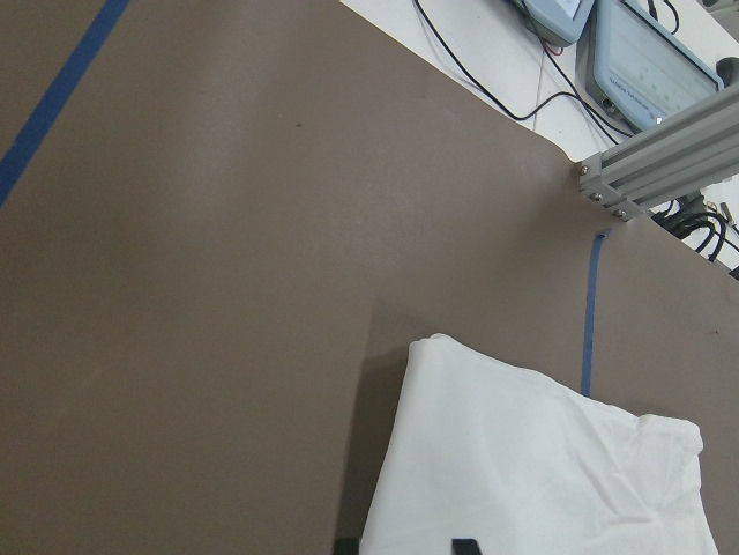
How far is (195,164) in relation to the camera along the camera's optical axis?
11.85 inches

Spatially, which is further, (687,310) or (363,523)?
(687,310)

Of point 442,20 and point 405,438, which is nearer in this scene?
point 405,438

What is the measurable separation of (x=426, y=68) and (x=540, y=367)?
245 millimetres

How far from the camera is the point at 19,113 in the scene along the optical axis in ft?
0.85

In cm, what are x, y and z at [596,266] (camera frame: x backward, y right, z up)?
(-46.5, 19.6, 1.2)

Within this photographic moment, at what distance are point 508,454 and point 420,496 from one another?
0.08 meters

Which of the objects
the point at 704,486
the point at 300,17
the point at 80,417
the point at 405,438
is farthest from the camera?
the point at 704,486

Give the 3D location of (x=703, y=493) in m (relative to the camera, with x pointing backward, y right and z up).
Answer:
(-0.458, 0.286, -0.182)

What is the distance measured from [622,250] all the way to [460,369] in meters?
0.23

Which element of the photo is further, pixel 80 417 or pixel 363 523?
pixel 363 523

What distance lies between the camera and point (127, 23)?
30.2 centimetres

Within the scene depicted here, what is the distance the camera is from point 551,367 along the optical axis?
404mm

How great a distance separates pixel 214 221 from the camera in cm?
29.8

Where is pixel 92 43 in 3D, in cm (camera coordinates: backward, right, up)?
(-28.9, -15.0, 12.8)

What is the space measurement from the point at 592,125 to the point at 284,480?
636mm

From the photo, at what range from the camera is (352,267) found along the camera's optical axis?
1.103ft

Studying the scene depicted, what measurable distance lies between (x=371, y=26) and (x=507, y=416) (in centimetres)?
30.0

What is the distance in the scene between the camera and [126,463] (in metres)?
0.24

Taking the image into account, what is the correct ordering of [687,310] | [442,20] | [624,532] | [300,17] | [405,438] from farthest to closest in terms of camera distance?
[442,20] > [687,310] > [624,532] > [300,17] > [405,438]

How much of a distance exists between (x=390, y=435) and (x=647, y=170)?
0.30 meters

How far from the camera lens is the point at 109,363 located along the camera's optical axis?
0.827 ft

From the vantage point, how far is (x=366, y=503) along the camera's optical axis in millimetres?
299
